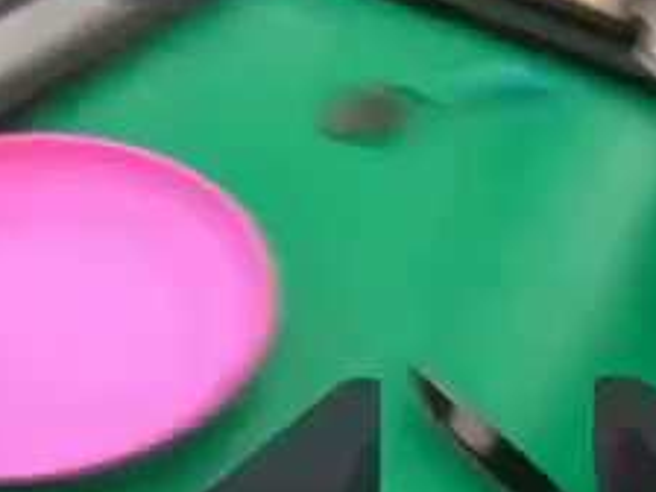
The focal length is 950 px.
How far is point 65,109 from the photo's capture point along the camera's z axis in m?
0.537

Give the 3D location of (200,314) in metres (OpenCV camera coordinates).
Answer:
(-0.055, 0.030, 0.423)

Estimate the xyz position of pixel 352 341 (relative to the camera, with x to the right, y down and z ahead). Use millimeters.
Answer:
(12, 43, 431)

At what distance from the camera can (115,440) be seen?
14.12 inches

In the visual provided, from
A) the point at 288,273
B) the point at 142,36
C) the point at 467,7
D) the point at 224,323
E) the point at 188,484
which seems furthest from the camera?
the point at 467,7

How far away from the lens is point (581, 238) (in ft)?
1.656

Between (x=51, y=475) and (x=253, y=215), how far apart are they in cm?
19.1

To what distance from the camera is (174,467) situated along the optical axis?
0.372 metres

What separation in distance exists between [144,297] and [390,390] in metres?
0.117

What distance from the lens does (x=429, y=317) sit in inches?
17.64

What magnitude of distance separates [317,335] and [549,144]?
220 millimetres

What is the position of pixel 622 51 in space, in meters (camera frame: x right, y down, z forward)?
(0.202, -0.134, 0.637)

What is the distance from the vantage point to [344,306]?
0.447 m

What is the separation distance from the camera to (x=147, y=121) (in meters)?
0.537

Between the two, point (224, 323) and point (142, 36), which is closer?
point (224, 323)

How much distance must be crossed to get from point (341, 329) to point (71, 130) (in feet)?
0.642

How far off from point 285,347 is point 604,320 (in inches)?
6.27

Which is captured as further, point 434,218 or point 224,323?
point 434,218

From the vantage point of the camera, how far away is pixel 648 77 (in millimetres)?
621

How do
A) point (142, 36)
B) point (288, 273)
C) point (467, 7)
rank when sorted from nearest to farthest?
point (288, 273) < point (142, 36) < point (467, 7)

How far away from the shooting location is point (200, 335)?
413 mm

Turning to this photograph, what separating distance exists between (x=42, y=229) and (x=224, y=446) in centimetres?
14.5

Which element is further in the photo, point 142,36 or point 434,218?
point 142,36
